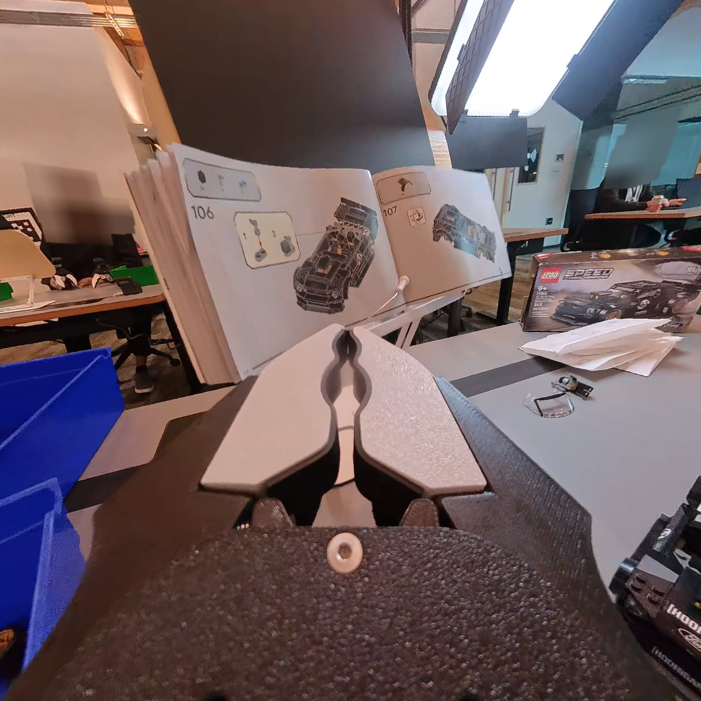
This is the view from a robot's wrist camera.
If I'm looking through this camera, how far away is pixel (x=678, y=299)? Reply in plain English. 51.2 centimeters, roughly.
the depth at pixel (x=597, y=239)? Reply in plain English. It's about 296.1 centimeters away.
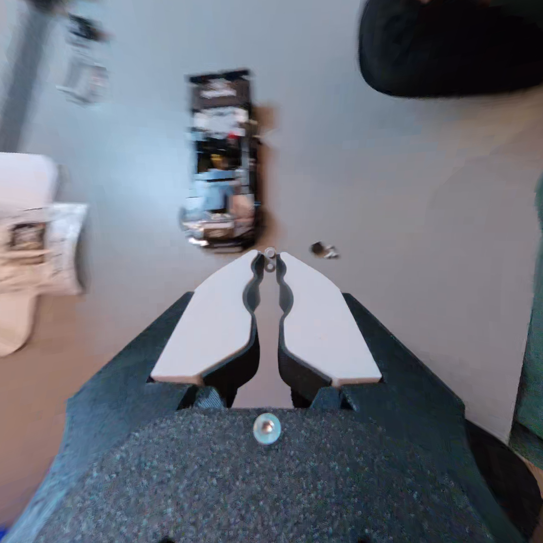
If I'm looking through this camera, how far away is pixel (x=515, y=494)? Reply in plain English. 17.8 centimeters, roughly.
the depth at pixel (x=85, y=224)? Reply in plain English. It's about 25.5 centimeters away.
